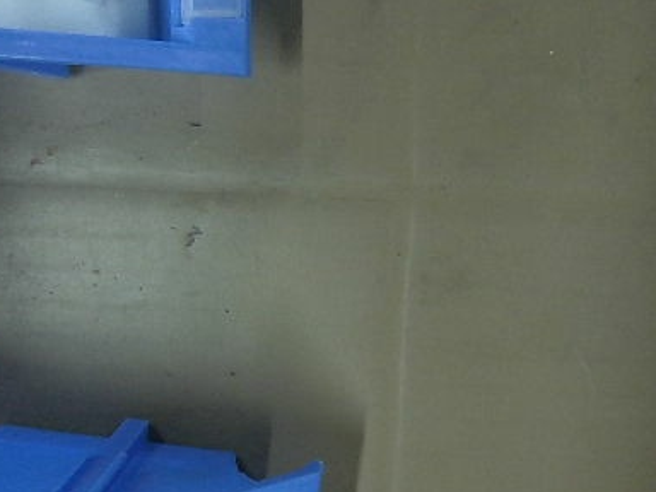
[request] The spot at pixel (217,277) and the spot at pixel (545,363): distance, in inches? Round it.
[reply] 8 in.
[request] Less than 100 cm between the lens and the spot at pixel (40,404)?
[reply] Yes.
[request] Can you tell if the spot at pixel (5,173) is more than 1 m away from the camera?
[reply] No.
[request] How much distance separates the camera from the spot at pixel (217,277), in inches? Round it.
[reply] 18 in.
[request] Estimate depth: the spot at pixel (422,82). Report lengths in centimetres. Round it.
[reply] 43 cm.
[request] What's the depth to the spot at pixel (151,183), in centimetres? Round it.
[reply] 44 cm.
